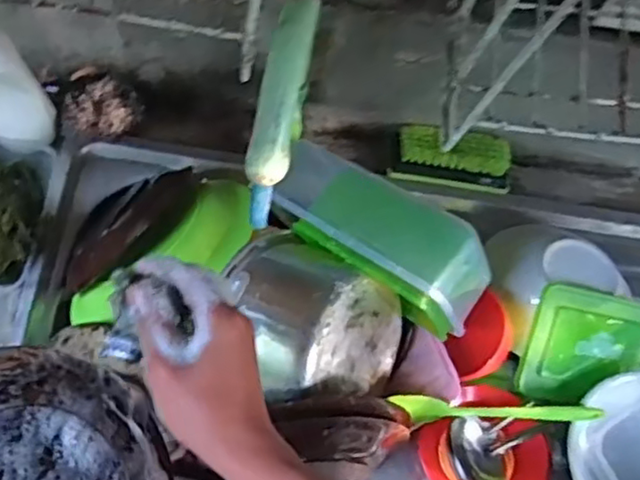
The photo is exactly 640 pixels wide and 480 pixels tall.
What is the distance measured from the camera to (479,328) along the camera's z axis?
0.645m

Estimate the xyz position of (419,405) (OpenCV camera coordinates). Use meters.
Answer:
(0.090, 0.157, 0.621)

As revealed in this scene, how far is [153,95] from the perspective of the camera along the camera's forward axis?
29.16 inches

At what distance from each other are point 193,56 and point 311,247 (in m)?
0.248

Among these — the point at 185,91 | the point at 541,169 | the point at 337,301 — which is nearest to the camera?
the point at 337,301

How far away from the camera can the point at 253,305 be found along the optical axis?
22.52 inches

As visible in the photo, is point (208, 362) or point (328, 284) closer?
point (208, 362)

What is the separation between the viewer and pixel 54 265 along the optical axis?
0.675 m

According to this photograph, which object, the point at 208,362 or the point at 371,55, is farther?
the point at 371,55

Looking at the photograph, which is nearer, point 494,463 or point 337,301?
point 337,301

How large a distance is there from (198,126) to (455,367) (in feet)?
1.286

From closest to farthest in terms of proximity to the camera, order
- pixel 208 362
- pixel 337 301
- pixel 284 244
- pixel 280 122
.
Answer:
pixel 208 362 → pixel 280 122 → pixel 337 301 → pixel 284 244

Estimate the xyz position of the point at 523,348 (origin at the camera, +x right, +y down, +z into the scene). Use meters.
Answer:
(0.194, 0.109, 0.669)

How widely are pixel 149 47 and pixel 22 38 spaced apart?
154mm

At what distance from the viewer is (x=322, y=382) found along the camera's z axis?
0.550 meters

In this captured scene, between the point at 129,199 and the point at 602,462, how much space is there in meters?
0.514

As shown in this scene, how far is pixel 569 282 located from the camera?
2.225 ft

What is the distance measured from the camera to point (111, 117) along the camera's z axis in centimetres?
69.8

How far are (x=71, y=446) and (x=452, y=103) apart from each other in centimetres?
37.4

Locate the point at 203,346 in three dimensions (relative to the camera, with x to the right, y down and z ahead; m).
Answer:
(-0.073, 0.066, 0.392)

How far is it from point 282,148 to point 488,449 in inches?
15.44

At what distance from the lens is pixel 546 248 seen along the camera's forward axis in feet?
2.309

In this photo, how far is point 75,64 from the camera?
72.8 centimetres
